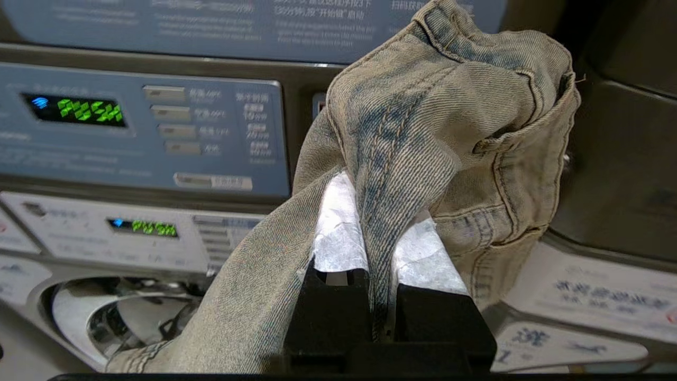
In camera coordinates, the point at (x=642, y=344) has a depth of 0.37 metres.
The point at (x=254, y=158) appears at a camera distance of 0.26 metres.
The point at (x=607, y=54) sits 0.21 metres from the camera.
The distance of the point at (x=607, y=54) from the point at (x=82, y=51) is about 0.33 metres.
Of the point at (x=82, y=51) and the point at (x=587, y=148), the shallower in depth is the point at (x=82, y=51).
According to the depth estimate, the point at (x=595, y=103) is 0.23 metres from the camera.
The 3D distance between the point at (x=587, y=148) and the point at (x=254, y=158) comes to 0.24 metres.
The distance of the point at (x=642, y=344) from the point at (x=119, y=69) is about 0.55 metres.
